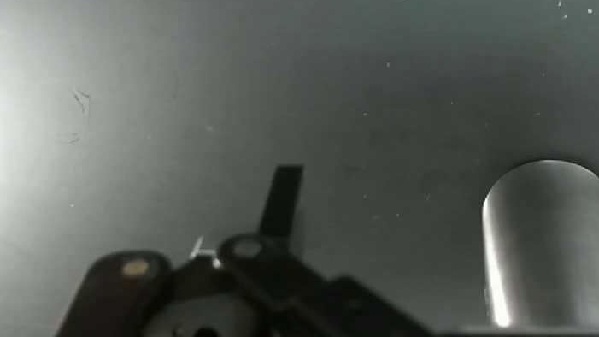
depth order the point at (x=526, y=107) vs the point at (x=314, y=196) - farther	the point at (x=314, y=196)
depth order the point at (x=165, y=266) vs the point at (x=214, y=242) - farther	the point at (x=214, y=242)
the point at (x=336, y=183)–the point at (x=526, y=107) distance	158 mm
